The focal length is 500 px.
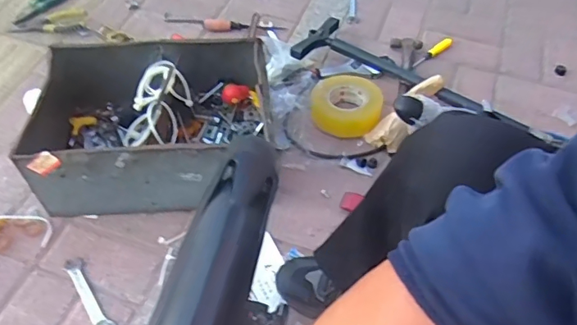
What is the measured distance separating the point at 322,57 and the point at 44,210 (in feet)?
2.149

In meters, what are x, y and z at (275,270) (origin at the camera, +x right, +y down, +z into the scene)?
(-0.022, 0.185, 0.853)

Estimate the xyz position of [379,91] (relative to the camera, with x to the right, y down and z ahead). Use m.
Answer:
(0.193, -0.150, 1.063)

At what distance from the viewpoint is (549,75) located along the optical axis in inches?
45.49

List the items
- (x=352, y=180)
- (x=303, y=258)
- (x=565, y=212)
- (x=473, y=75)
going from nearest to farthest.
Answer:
(x=565, y=212) < (x=303, y=258) < (x=352, y=180) < (x=473, y=75)

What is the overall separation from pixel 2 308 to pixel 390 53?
37.62 inches

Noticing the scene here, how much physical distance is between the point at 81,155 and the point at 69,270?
0.202 meters

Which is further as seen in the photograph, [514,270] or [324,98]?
[324,98]

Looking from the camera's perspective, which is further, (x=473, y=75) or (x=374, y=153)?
(x=473, y=75)

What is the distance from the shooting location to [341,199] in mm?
940

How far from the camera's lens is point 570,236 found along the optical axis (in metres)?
0.207

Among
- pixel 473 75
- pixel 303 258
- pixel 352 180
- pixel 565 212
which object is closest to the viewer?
pixel 565 212

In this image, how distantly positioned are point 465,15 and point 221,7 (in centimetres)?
62.3

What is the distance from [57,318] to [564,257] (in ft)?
2.522

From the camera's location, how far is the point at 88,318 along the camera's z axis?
2.551 ft

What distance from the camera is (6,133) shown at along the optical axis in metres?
1.027

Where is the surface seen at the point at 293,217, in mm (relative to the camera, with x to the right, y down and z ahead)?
(8, 100, 914)

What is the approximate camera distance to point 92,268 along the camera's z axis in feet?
2.755

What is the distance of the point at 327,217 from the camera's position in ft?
3.017

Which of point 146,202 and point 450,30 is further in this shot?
point 450,30

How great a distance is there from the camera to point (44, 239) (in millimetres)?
867

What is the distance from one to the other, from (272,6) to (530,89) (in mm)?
670

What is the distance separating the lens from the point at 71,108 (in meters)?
1.012
